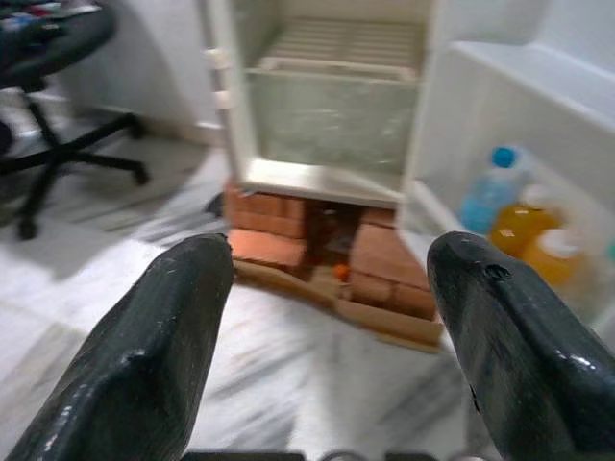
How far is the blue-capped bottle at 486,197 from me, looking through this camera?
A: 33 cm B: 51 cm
B
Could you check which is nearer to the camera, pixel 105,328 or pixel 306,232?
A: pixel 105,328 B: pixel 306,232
A
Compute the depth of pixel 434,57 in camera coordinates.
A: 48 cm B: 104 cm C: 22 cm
A
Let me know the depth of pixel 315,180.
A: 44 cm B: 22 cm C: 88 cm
C
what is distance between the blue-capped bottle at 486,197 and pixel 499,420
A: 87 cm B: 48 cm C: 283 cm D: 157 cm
B
